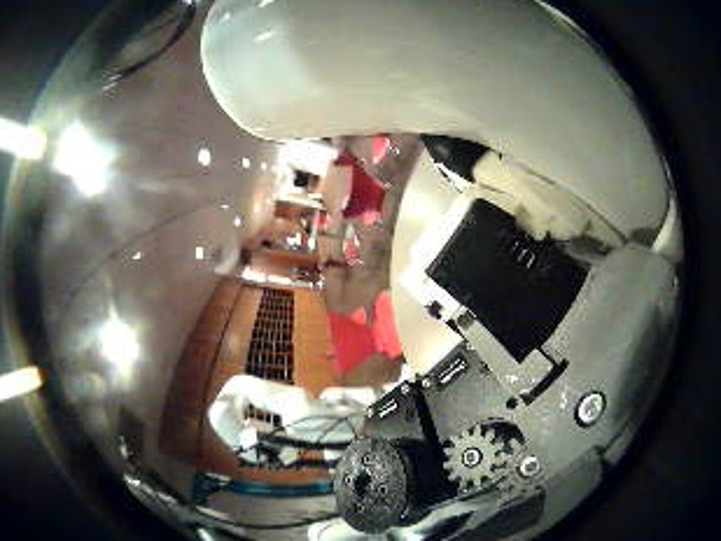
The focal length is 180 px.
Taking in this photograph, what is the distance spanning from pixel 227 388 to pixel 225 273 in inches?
202.74

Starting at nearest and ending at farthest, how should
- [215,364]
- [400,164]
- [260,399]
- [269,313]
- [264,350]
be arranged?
1. [260,399]
2. [400,164]
3. [215,364]
4. [264,350]
5. [269,313]

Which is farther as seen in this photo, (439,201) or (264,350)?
(264,350)

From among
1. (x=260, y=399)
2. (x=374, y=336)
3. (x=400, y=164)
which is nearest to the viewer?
(x=260, y=399)

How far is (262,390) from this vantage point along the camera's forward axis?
36.8 centimetres

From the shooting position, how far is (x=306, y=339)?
412.9 centimetres

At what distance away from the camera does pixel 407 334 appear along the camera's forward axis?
21.55 inches

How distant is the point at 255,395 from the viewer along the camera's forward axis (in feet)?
1.163

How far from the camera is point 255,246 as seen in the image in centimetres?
552.8

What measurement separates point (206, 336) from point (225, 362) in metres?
0.766

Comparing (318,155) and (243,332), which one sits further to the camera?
(318,155)

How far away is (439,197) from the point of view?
1.587 feet

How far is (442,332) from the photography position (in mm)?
417

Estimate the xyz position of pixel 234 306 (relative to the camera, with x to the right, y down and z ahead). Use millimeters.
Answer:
(-3256, 963, 3970)

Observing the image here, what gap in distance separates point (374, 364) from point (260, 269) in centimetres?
482.6

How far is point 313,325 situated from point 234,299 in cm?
228.0

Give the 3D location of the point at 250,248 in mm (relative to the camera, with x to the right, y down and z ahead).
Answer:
(-3667, -715, 5339)

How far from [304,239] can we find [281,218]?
42.68 inches

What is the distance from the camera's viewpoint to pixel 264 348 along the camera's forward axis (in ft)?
11.499

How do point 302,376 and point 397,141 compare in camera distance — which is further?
point 302,376

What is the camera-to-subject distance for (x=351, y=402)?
447 mm

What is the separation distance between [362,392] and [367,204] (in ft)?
4.619

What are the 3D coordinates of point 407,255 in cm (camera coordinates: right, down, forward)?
(16.3, -5.3, 60.9)
